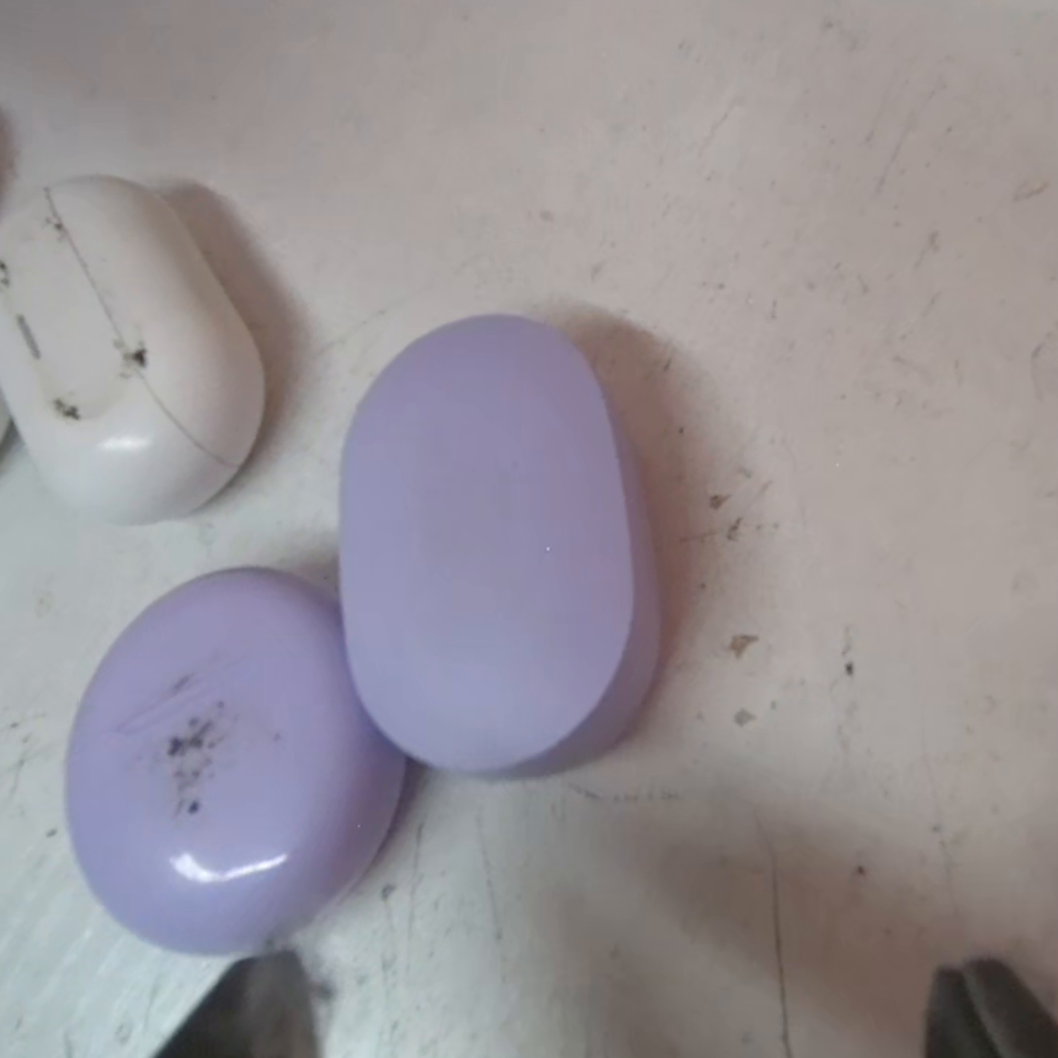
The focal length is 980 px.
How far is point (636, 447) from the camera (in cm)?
15.3
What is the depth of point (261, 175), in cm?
19.3
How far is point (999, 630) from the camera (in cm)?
13.1
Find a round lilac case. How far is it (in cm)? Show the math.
Location: (229, 763)
Edges: (147, 608), (298, 927)
Apparent size = sqrt((298 - 147)^2 + (927 - 608)^2) = 353 px
Real size: about 4.7 cm
Depth = focal length * real size / apparent size = 980 * 4.7 / 353 = 13.0 cm
